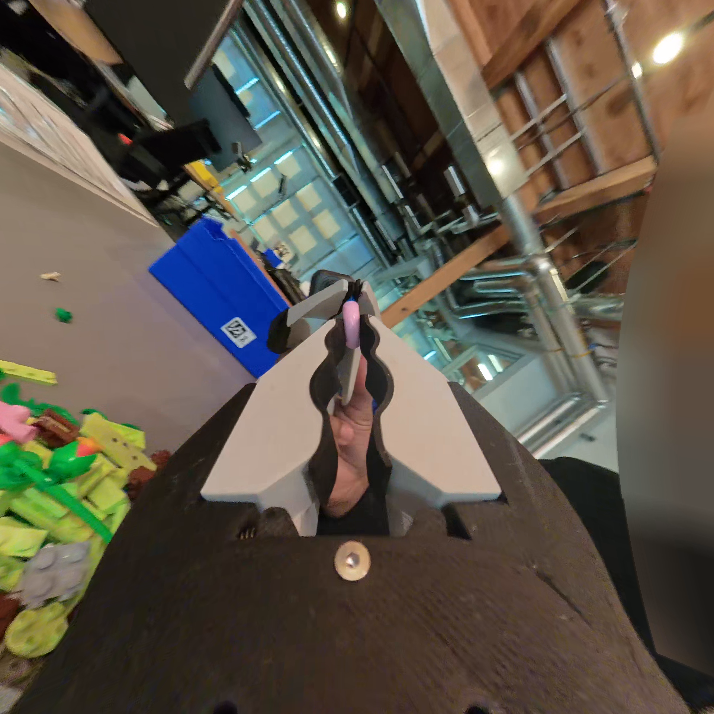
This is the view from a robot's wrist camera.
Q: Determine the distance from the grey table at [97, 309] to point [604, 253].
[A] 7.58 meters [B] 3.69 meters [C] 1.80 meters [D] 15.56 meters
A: [B] 3.69 meters
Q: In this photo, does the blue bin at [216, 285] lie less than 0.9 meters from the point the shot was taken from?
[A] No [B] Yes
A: [B] Yes
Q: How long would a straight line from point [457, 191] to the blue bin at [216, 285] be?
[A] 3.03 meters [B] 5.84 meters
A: [A] 3.03 meters
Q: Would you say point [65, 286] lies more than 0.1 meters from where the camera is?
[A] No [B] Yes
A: [B] Yes
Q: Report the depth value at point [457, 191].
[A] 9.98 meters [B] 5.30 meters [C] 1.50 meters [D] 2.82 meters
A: [D] 2.82 meters
